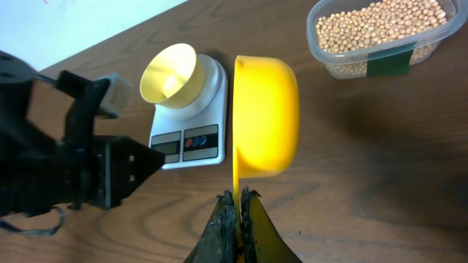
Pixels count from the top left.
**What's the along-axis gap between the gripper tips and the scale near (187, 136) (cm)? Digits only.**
29.0

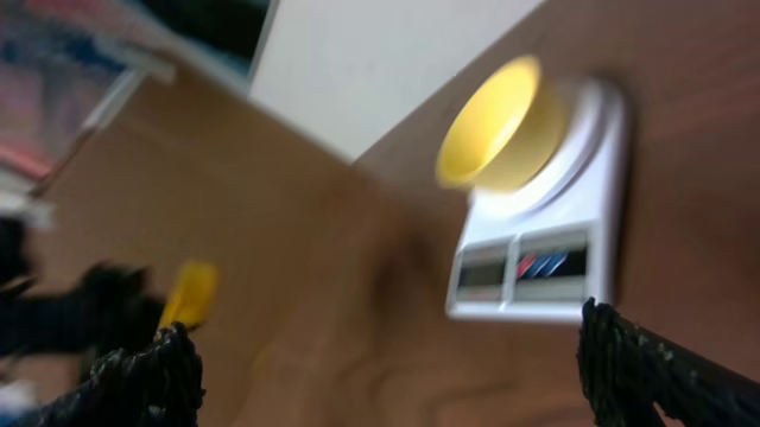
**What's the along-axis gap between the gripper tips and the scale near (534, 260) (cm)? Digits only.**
17.3

